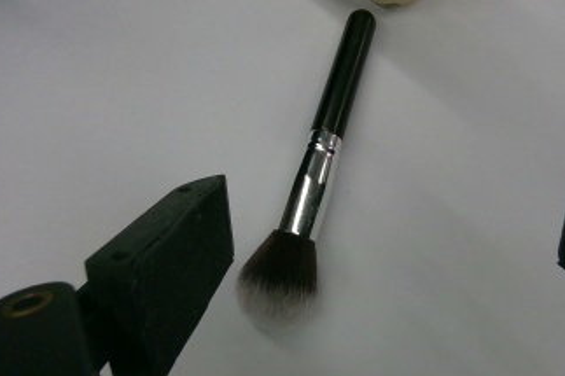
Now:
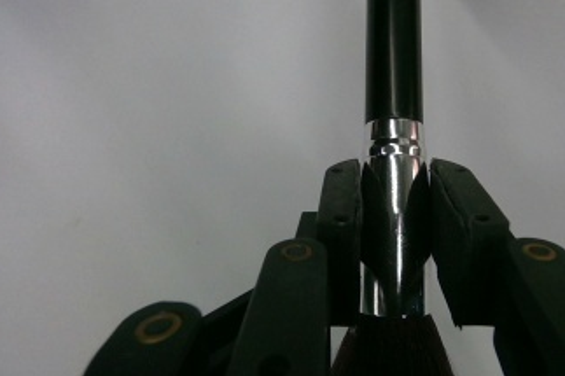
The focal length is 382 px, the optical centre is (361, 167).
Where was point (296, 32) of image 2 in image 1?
[259, 109]
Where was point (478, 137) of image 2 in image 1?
[430, 167]
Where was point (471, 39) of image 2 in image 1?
[406, 91]
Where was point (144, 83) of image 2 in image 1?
[127, 172]
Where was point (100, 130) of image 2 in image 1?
[87, 221]
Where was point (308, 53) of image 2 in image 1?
[272, 124]
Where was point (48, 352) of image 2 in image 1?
out of view
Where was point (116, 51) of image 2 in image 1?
[100, 150]
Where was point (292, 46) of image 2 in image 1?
[258, 120]
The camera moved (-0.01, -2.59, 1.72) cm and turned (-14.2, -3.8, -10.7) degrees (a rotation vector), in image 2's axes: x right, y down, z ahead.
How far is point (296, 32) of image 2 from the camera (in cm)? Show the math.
In image 1: (259, 109)
Lens distortion: small
Corrected for the turn = (259, 109) rotated by (14.2, 3.8, 10.7) degrees = (301, -9)
Disparity in y = -9 − 32 = -41 px
Pixels from centre = -9 − 167 = -176 px
Depth = (focal length × move down − pixels from centre × move ahead) / disparity = (382 × (-2.59) − (-176) × 1.72) / (-41) = (-989.38 − (-302.72)) / (-41) = -686.66 / (-41) = 16.7 cm
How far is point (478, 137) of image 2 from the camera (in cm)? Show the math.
In image 1: (430, 167)
Lens distortion: small
Corrected for the turn = (430, 167) rotated by (14.2, 3.8, 10.7) degrees = (467, 86)
Disparity in y = 86 − 137 = -51 px
Pixels from centre = 86 − 167 = -81 px
Depth = (focal length × move down − pixels from centre × move ahead) / disparity = (382 × (-2.59) − (-81) × 1.72) / (-51) = (-989.38 − (-139.32)) / (-51) = -850.06 / (-51) = 16.7 cm
